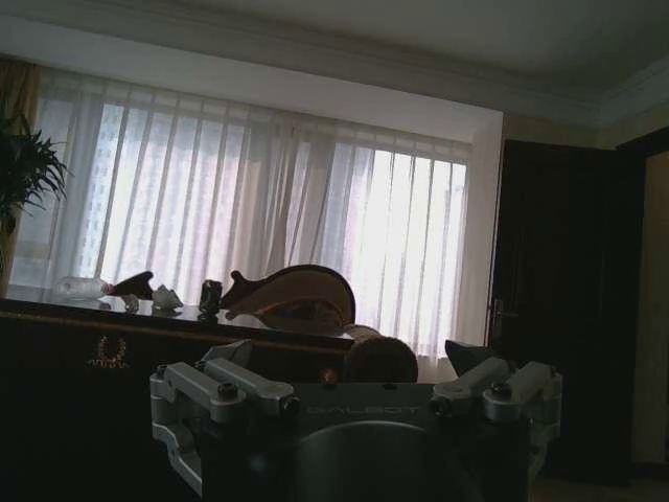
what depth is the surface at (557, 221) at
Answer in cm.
245.9 cm
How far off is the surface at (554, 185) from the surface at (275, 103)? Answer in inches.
79.5 in
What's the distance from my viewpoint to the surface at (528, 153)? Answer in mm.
2503 mm
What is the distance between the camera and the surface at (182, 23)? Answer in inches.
94.2 in
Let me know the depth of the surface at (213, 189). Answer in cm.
323.5 cm
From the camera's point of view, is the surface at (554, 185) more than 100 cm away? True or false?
True
